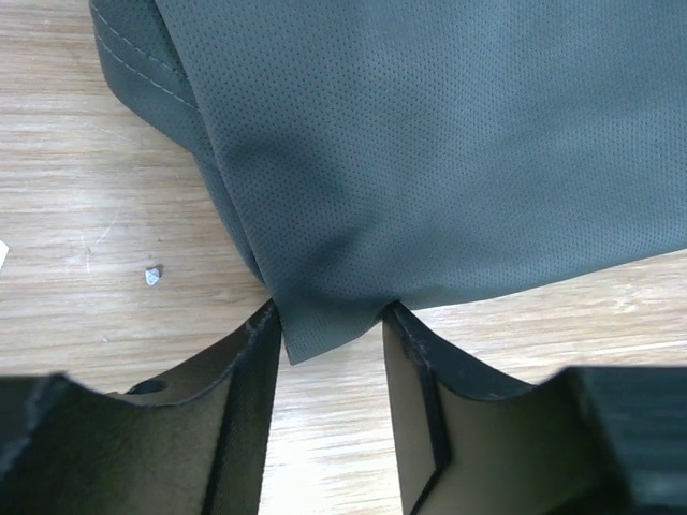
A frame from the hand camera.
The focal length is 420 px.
Seen from the camera, which is farther off, the spot at column 536, row 29 or the spot at column 438, row 285?
a) the spot at column 536, row 29
b) the spot at column 438, row 285
b
How far is the spot at column 438, row 285 from the spot at column 316, row 129?
a) 7 centimeters
b) 3 centimeters
a
Checking: how far is the spot at column 361, row 68 from my camera right now?
a) 5 centimeters
b) 11 centimeters
b
depth from camera for the spot at column 336, row 442
a) 18 centimeters
b) 33 centimeters
a
Assess if the spot at column 335, row 451 is at a larger distance from the camera than the spot at column 566, row 224.
a) No
b) Yes
b
How far from the camera would you say the spot at column 316, row 129 is?
a) 33 centimeters
b) 16 centimeters
c) 23 centimeters
d) 11 centimeters
d
